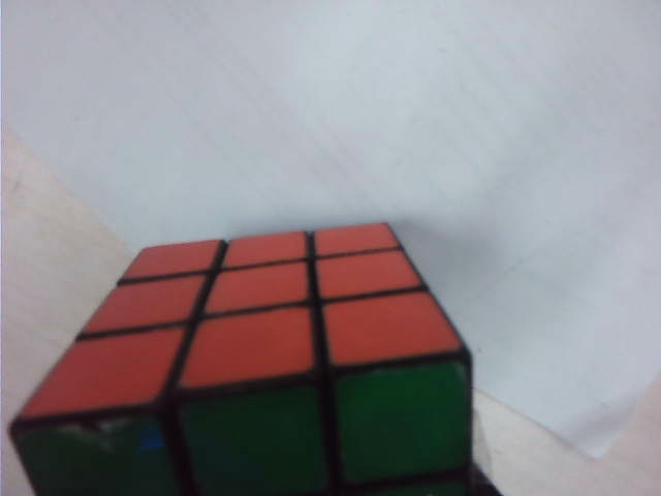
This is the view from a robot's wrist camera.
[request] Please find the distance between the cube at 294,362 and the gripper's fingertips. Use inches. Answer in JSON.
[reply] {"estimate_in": 1.4}
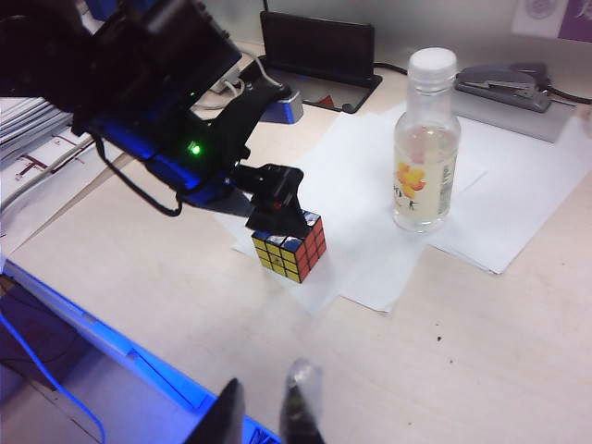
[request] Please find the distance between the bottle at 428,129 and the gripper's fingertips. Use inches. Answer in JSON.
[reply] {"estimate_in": 13.8}
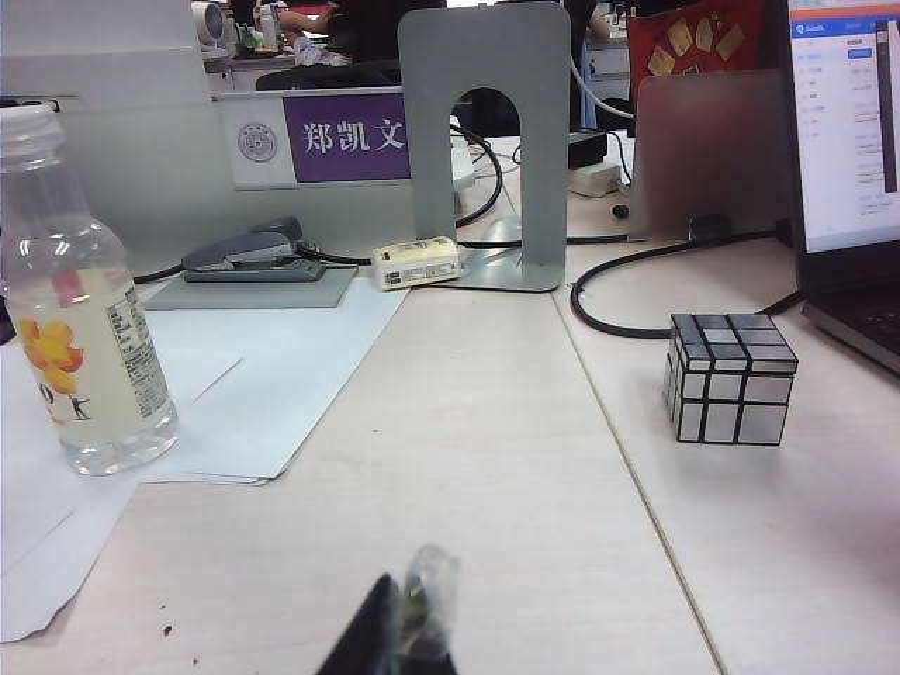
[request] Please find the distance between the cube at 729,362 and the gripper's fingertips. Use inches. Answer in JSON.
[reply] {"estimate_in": 11.9}
